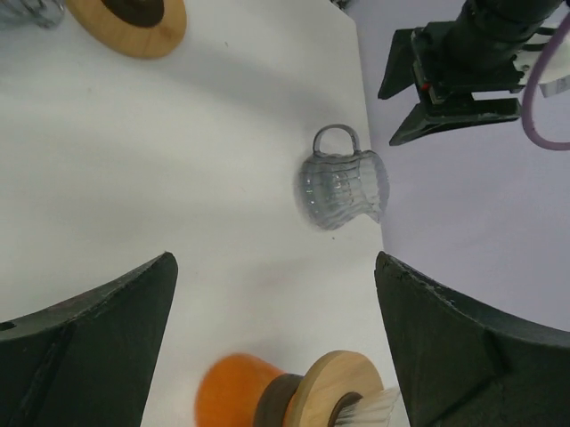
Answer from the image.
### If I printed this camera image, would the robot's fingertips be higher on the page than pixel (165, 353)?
Yes.

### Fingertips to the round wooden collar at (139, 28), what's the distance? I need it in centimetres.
I estimate 29.6 centimetres.

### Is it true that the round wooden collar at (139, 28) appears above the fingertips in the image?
Yes.

